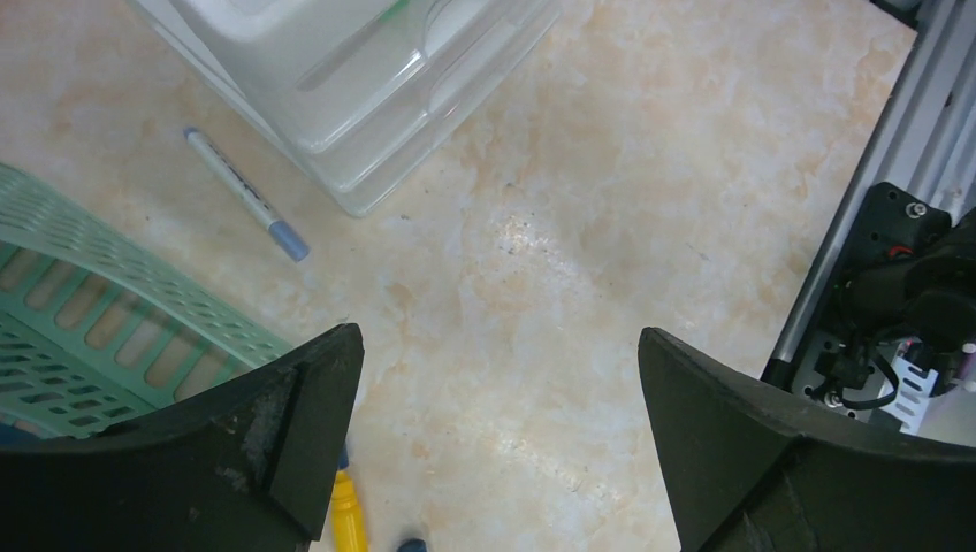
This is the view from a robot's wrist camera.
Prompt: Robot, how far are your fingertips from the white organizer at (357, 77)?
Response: 0.144 meters

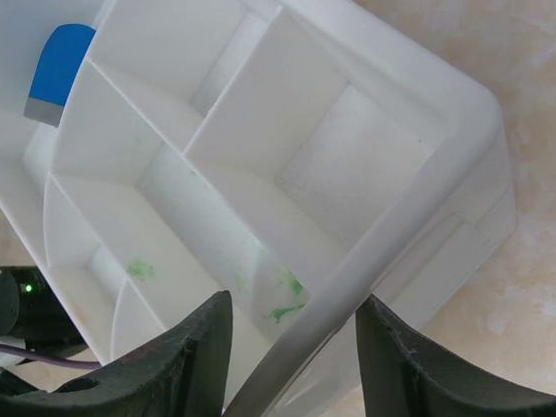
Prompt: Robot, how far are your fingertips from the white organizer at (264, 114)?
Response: 0.100 meters

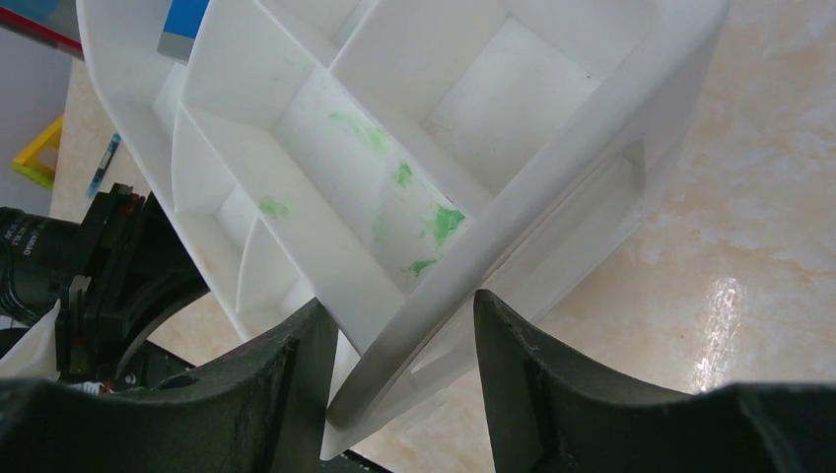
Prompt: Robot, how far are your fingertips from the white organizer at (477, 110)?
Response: 0.079 meters

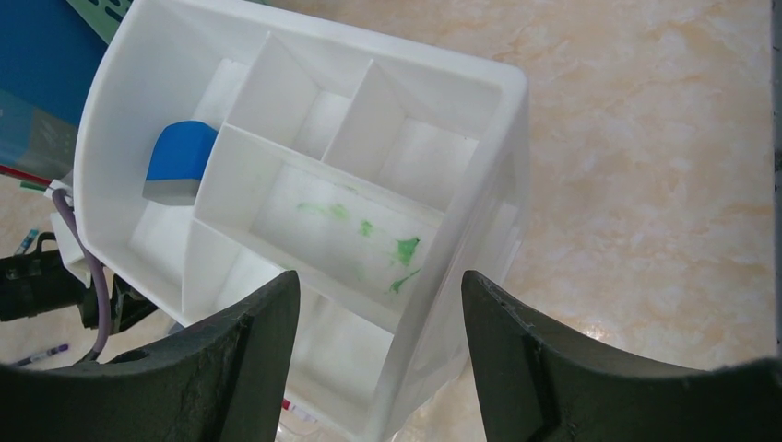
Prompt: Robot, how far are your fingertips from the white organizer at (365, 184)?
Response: 0.044 meters

